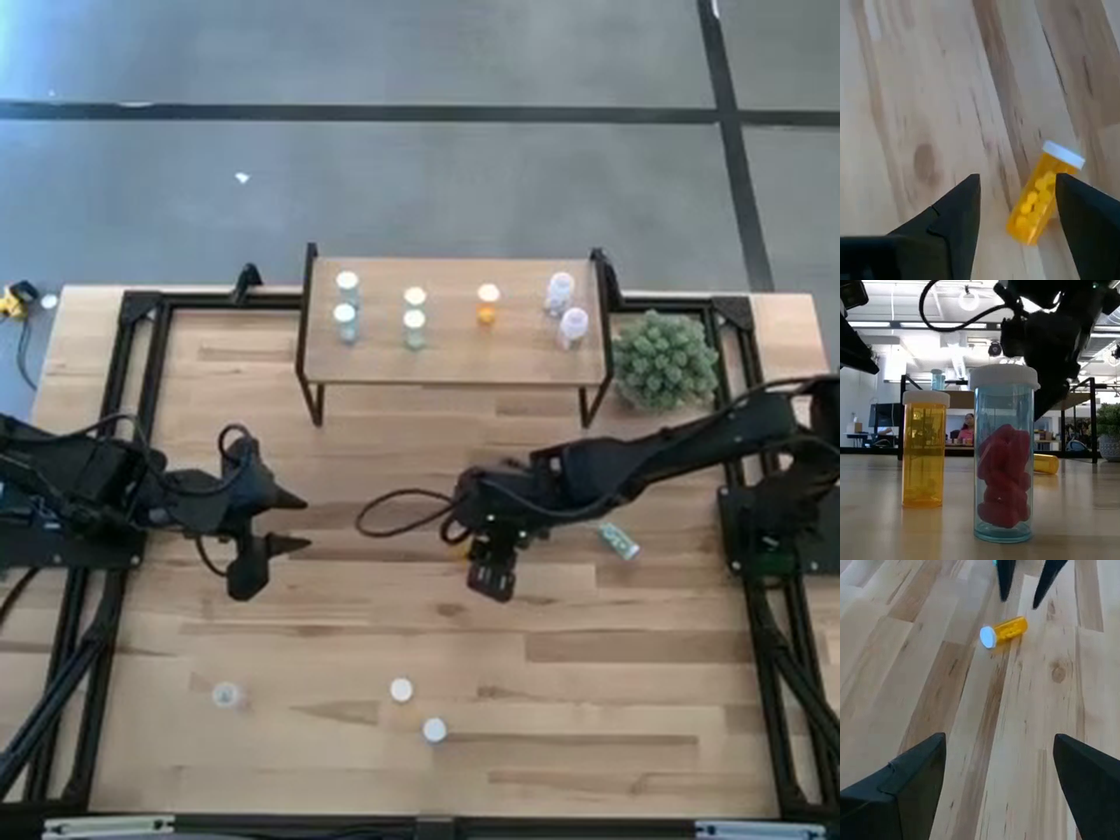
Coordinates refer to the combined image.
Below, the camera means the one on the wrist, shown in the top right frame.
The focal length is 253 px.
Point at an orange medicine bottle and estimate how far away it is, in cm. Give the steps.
Pixel: (1044, 194)
Endpoints: (1022, 242), (1066, 148)
Apparent size = √((1066 - 1022)² + (242 - 148)²) = 104 px
Real size ≈ 6.4 cm
Depth = focal length × real size / apparent size = 253 × 6.4 / 104 = 15.6 cm
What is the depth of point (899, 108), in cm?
19.3
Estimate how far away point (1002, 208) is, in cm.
17.4
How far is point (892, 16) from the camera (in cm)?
20.0
